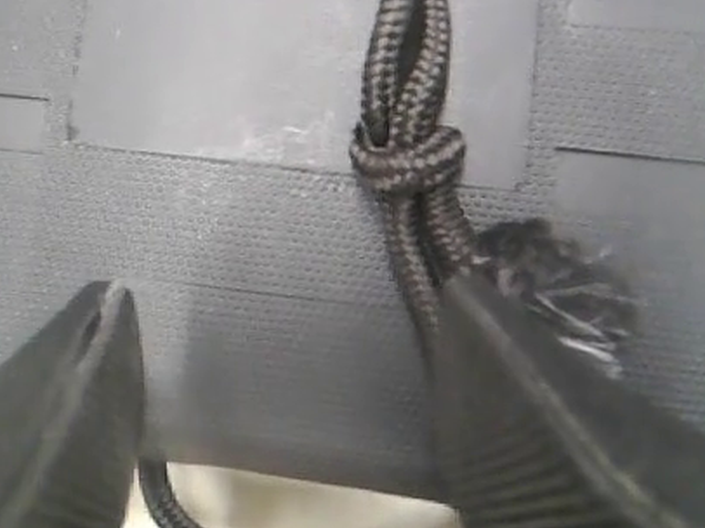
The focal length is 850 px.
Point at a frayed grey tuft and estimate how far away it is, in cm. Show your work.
Location: (560, 292)
Opposite edges: (490, 225), (630, 334)
Size in the image = sqrt((630 - 490)^2 + (334 - 225)^2) = 177 px
Physical size ≈ 3.2 cm
Distance from the camera = focal length * physical size / size in the image = 850 * 3.2 / 177 = 15.4 cm
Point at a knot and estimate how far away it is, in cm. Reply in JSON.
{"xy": [410, 155], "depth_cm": 16.6}
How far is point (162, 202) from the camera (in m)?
0.18
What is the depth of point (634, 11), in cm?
17.1
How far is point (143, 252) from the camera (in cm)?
17.7
